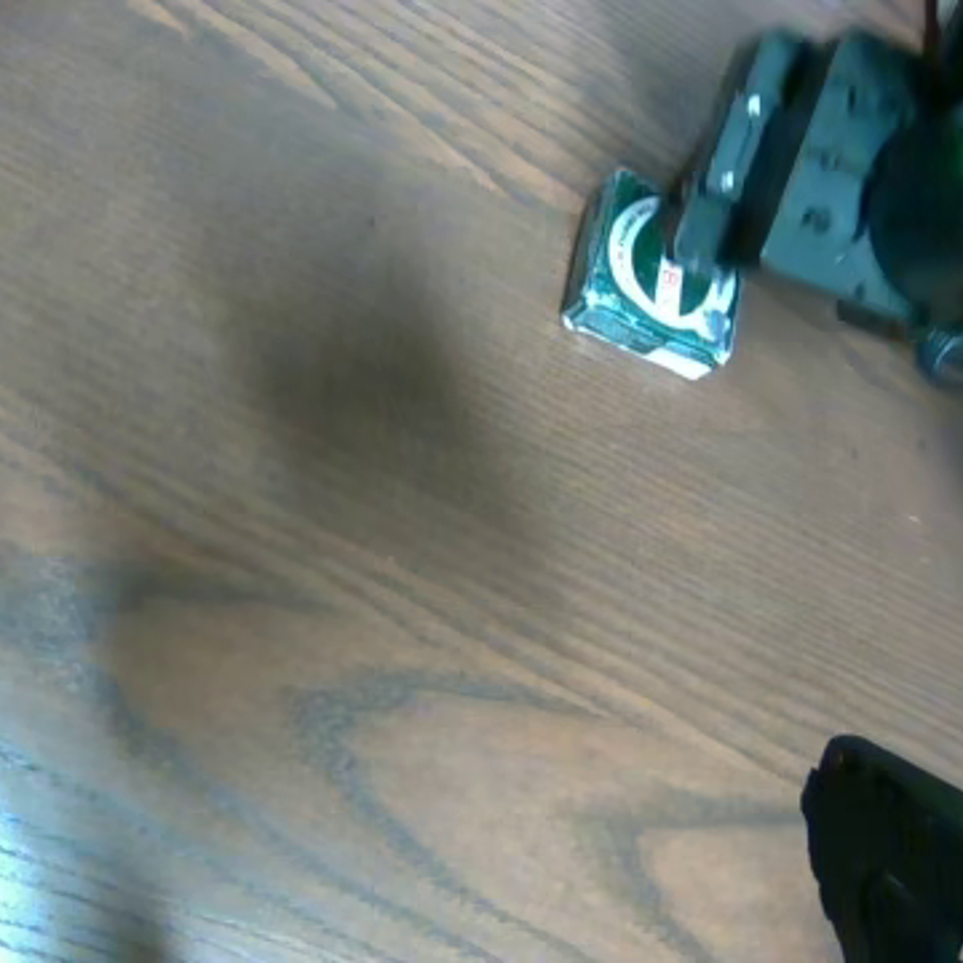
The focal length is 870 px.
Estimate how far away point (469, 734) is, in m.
0.29
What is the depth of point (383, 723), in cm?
28.2
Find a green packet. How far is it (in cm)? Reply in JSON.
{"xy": [656, 308], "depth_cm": 32.0}
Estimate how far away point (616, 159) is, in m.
0.36
